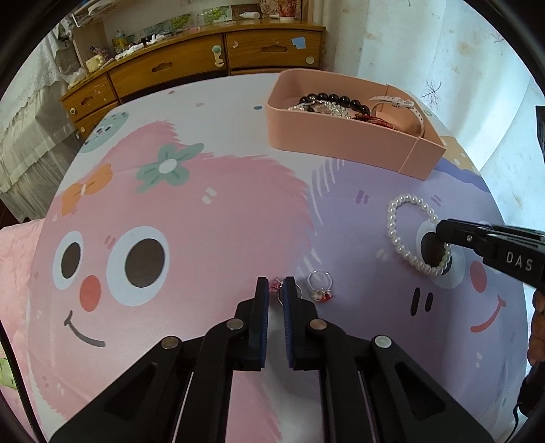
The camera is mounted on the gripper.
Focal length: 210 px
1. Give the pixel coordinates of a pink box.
<340, 136>
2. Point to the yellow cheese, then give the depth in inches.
I don't see the yellow cheese anywhere in the frame.
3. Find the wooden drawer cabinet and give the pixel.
<211, 61>
